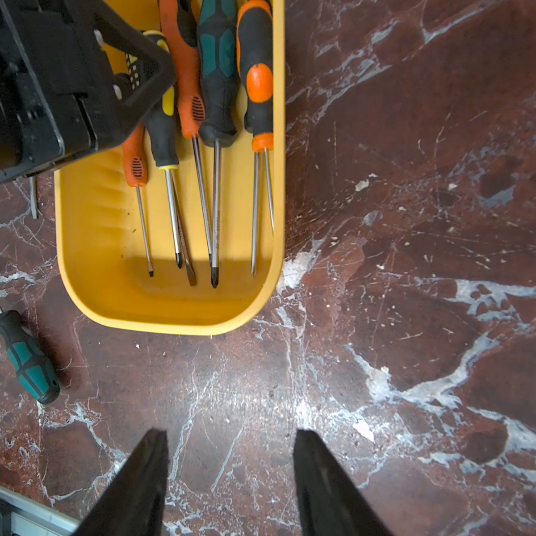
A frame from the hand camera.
Operator: Which side edge, left or right, could the teal-handled screwdriver at pixel x=35, y=369 reach with the shorter sideways trip?
Robot: left
Operator: After spinning the image a full circle, would the teal-handled screwdriver at pixel x=35, y=369 lie right or left of centre?
Robot: left
